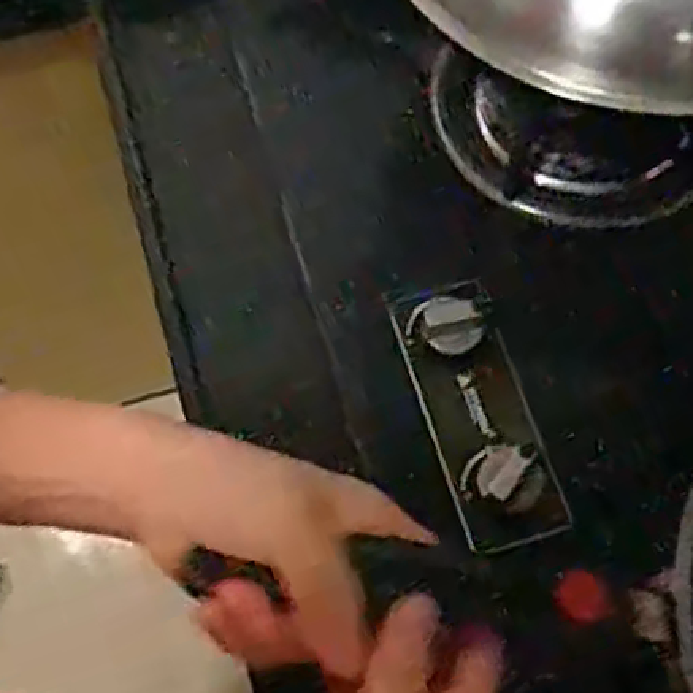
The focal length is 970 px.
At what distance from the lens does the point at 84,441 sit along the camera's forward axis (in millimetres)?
354

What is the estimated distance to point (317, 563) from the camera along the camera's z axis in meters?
0.34

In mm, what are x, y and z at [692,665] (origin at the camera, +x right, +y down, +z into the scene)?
(135, 125, 362)

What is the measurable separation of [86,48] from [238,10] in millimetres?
136

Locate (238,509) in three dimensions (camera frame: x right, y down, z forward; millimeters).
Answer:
(-38, 59, 347)

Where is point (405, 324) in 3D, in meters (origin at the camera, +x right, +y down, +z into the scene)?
(0.037, -0.012, 0.592)

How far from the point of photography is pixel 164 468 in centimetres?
35.2

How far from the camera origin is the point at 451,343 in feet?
1.91

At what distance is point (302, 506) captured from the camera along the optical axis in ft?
1.13

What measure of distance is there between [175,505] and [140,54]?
1.849ft

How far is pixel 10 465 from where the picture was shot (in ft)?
1.16

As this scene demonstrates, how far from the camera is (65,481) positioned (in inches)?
13.97

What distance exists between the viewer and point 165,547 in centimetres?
35.5

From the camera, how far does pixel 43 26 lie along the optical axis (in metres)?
0.82

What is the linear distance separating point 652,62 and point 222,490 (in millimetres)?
348
